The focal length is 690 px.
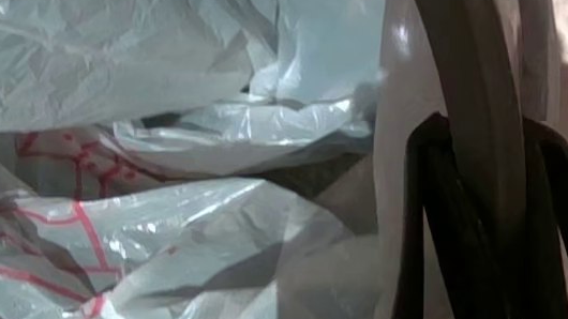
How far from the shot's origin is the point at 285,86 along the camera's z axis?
29.5cm

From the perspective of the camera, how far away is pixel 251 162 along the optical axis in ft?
0.99

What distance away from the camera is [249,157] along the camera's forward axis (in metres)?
0.30

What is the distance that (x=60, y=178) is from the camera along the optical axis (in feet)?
1.00

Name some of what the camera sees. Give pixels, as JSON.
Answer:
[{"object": "grey ring", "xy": [461, 47]}]

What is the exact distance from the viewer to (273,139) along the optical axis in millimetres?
299
